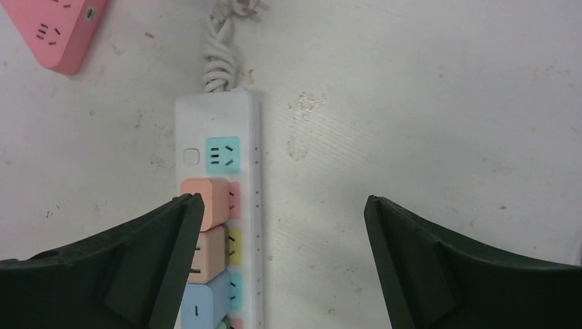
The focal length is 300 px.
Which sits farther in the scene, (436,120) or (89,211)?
(89,211)

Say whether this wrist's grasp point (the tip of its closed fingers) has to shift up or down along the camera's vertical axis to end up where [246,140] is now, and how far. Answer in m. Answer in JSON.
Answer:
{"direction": "up", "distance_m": 0.040}

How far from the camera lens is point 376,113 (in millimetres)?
286

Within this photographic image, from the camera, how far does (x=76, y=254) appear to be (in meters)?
0.074

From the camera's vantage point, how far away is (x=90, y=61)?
1.114 ft

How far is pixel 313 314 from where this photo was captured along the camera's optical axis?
29.2cm

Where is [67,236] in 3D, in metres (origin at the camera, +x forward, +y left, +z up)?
(0.340, 0.256, -0.084)

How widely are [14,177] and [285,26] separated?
0.365 meters

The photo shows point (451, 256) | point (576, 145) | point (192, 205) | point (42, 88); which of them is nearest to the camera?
point (451, 256)

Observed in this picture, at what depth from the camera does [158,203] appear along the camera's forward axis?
0.322 meters

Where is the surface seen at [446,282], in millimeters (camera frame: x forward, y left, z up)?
(75, -40, -30)

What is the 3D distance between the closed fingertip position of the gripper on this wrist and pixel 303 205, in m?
0.149

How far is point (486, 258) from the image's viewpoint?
7.1 cm

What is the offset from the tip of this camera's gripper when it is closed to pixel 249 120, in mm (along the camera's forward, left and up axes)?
(126, 33, 58)

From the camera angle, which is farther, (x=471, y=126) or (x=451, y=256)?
(x=471, y=126)

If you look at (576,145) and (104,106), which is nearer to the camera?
(576,145)

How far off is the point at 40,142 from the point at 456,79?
460mm

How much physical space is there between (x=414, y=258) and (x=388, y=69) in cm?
23.2

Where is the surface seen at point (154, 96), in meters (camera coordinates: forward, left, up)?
(0.325, 0.147, 0.074)

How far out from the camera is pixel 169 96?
322 millimetres

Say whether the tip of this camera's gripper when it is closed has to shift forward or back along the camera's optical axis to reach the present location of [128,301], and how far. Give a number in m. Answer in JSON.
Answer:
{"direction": "back", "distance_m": 0.066}

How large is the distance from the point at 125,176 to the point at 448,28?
14.29 inches

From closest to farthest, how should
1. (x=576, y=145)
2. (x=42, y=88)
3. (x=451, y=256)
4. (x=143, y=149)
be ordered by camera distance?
(x=451, y=256) → (x=576, y=145) → (x=143, y=149) → (x=42, y=88)

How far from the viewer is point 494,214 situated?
0.266 m

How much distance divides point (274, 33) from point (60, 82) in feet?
0.856

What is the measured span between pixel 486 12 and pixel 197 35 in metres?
0.284

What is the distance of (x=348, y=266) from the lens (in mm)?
287
